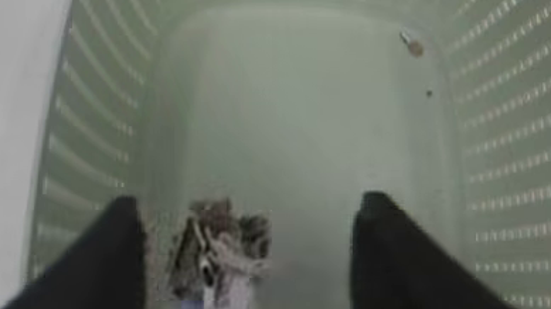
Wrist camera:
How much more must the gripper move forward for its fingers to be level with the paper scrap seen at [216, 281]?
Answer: Looks like 107 mm.
